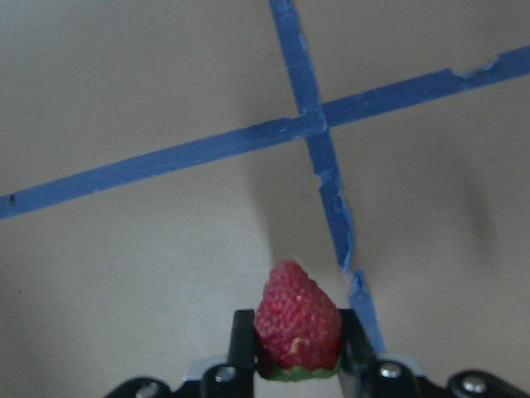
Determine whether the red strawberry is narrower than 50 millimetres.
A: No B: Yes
B
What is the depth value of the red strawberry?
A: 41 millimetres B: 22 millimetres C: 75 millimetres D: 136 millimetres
D
